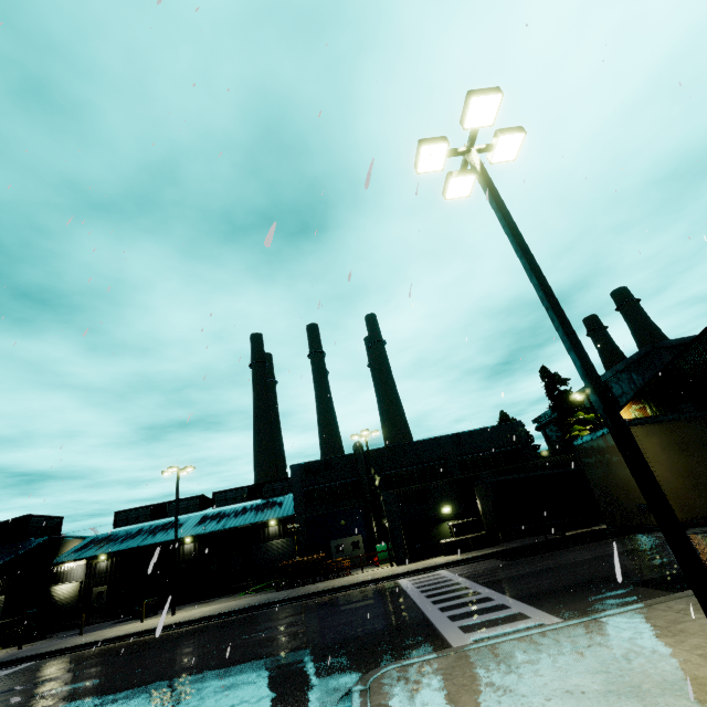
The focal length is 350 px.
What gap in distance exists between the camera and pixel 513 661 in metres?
6.47

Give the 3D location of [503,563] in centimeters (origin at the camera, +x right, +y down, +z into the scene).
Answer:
(793, 1115, 1873)

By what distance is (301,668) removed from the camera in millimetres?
9305

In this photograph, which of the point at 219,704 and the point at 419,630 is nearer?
the point at 219,704

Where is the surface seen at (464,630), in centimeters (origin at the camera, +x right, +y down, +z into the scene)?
(302, 752, 961)

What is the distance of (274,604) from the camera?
2072 cm

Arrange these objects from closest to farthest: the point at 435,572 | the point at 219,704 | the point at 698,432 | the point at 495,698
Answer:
the point at 495,698
the point at 219,704
the point at 698,432
the point at 435,572

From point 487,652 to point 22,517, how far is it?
47.9 metres

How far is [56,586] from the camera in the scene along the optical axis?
3503 cm

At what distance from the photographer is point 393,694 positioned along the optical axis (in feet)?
20.2

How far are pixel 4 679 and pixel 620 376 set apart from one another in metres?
62.4

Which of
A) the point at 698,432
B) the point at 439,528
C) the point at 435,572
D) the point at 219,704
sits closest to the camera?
the point at 219,704

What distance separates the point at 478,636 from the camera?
8.88 metres

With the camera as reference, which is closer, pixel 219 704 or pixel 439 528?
pixel 219 704

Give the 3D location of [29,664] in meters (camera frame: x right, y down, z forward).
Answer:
(-17.25, 16.55, 18.81)

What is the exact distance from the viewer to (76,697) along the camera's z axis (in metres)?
11.0

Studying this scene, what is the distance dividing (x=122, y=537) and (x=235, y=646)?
109 feet

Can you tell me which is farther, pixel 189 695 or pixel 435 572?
pixel 435 572

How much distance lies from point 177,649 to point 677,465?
1948 cm

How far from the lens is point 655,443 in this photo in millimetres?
9844

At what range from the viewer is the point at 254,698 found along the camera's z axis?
801 cm

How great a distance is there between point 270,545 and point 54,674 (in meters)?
26.3

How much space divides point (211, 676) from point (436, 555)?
19287 mm
